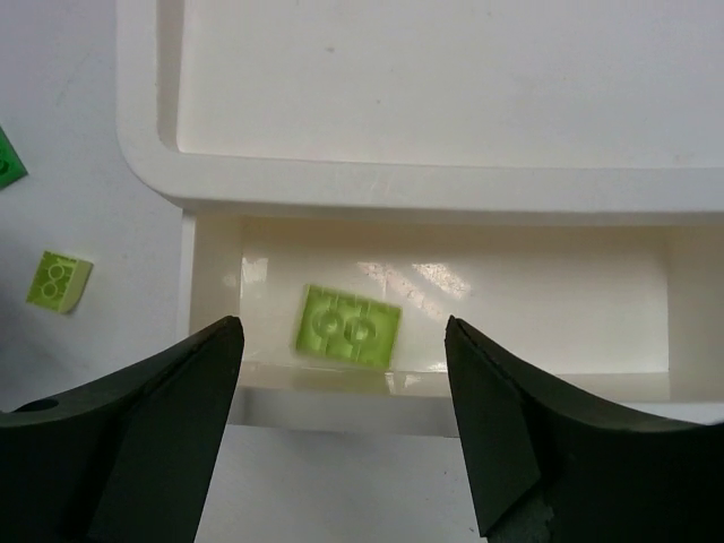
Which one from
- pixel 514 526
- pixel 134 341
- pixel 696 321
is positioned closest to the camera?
pixel 514 526

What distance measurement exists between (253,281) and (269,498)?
23.4 centimetres

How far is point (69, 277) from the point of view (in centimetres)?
37.4

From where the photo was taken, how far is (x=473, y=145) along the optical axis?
15.4cm

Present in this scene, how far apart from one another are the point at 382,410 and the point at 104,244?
34.2 centimetres

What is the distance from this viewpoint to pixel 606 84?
0.515ft

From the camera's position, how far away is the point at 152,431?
8.7cm

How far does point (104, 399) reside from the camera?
0.079m

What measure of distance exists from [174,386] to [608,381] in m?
0.207

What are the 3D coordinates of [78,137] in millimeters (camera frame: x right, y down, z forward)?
(-263, -131, 406)

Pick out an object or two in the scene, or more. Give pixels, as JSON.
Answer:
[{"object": "yellow-green brick", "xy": [347, 327]}]

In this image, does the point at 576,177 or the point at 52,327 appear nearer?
the point at 576,177

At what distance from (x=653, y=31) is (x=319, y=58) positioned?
0.122 m

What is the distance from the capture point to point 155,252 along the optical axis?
0.395 m

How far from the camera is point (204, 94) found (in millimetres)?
155

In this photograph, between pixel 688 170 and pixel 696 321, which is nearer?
pixel 688 170

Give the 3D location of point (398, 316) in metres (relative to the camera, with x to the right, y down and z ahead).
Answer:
(0.019, 0.019, 0.229)

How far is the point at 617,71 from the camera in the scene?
158mm
